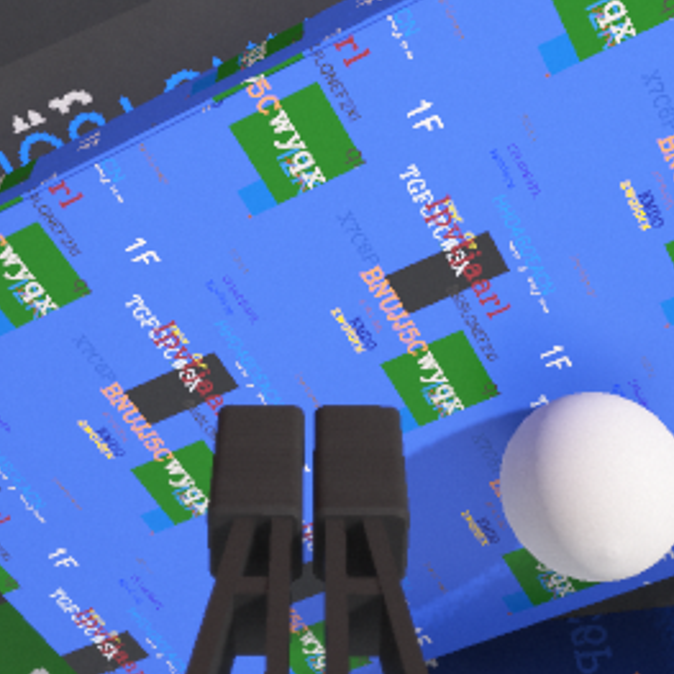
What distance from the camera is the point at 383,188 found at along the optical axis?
0.799 ft

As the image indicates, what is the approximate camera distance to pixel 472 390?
27.4 cm

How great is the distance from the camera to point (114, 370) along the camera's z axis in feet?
0.89

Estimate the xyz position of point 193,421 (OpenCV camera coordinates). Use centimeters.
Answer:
(-3.3, 1.9, 27.9)

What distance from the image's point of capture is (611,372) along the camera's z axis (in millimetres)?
271

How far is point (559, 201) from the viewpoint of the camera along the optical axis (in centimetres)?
24.6

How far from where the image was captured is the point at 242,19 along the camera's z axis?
24.1 centimetres

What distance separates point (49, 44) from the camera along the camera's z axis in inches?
9.61

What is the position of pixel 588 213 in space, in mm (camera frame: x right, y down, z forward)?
(52, -25, 247)

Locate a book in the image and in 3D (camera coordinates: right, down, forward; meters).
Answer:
[457, 262], at (0.025, -0.016, 0.254)

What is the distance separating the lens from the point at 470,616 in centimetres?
31.6

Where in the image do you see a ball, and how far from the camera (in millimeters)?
[595, 488], 244 millimeters
